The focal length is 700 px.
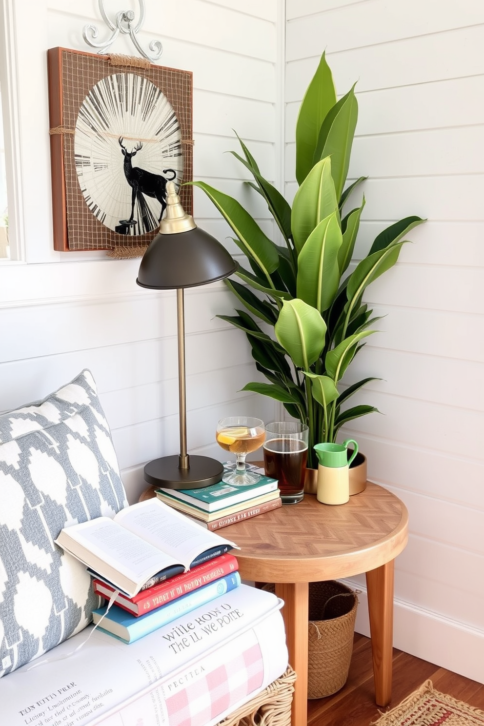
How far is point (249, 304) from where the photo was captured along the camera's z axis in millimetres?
2176

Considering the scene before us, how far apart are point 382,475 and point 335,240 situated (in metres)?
0.86

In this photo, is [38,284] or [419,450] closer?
[38,284]

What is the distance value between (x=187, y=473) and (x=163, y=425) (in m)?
0.29

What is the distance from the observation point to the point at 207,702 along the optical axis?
4.22 feet

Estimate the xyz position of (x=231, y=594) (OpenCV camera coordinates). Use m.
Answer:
(-0.02, 0.49, 1.49)

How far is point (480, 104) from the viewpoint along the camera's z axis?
1917 mm

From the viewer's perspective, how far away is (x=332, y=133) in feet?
6.36

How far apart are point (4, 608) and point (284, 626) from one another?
64 cm

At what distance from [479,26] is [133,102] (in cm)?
96

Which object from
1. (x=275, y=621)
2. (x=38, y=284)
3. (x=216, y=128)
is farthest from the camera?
(x=216, y=128)

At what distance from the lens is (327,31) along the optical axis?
2246mm

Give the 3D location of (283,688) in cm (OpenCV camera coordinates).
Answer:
(9, 68, 146)

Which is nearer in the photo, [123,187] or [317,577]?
[317,577]

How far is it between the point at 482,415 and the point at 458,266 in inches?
17.2

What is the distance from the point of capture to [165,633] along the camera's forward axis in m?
1.34

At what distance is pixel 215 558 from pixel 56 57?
124cm

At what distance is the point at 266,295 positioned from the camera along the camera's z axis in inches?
96.2

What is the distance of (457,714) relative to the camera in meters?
1.98

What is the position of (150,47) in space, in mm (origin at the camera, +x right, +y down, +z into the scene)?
(-257, -882, 1959)

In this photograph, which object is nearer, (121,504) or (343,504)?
(121,504)

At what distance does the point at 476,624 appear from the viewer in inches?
84.1

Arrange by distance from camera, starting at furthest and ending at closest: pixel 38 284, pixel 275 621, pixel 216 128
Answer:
pixel 216 128, pixel 38 284, pixel 275 621
